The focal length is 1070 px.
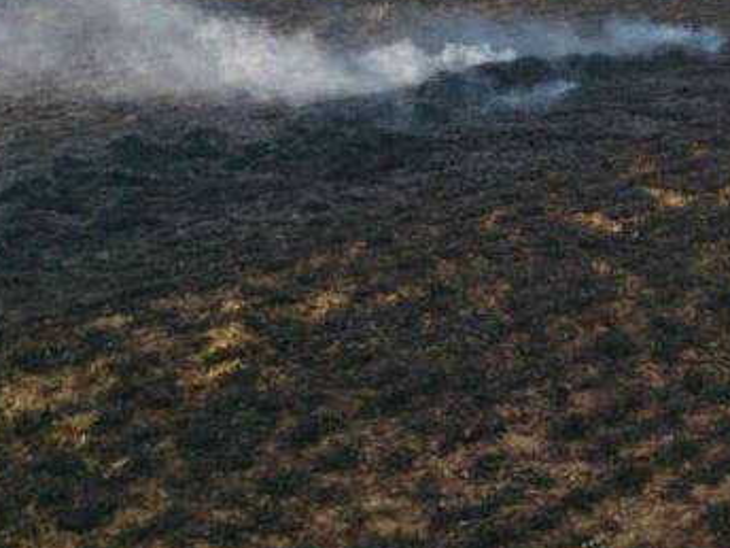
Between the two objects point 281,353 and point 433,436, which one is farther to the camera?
point 281,353

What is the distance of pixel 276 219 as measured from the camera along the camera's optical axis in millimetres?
12349

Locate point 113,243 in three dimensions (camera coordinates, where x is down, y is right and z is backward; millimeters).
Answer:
(-368, -2625, -12063)

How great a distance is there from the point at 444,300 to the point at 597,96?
766 cm

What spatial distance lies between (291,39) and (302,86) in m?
3.64

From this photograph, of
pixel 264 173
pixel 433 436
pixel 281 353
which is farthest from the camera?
pixel 264 173

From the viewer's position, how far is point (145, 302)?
414 inches

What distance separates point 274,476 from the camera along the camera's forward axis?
7.60 metres

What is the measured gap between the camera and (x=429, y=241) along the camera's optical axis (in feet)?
37.4

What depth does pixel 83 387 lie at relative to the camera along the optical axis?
902 centimetres

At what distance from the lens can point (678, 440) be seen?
743 cm

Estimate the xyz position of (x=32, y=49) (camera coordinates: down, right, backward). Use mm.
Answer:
(-4348, -6293, -21494)

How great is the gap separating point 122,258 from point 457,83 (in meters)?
7.35

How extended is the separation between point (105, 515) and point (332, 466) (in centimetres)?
143

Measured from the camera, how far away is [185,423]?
8.36 m

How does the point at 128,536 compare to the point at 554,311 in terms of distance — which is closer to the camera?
the point at 128,536

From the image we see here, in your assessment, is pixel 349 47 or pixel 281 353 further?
pixel 349 47

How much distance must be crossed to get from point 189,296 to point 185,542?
3.86 meters

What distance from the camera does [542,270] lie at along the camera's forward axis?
10.4 meters

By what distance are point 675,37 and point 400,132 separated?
765cm

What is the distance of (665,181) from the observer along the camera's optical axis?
41.3 feet

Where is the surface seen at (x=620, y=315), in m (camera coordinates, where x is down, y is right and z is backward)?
(0.38, 2.25, -9.35)

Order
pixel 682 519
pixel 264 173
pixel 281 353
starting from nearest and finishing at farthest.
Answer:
pixel 682 519, pixel 281 353, pixel 264 173
